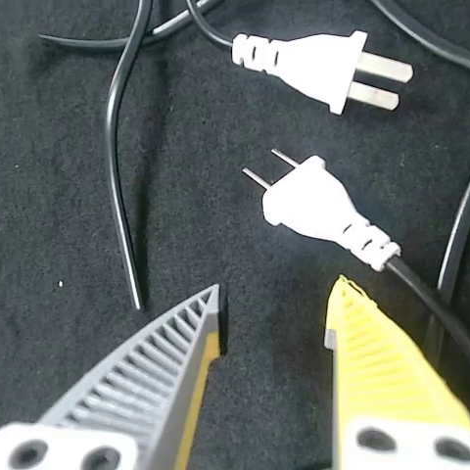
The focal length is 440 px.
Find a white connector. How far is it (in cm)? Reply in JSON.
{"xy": [319, 66], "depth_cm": 13.1}
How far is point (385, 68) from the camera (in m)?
0.129
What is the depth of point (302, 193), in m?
0.129
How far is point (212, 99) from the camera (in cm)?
16.5
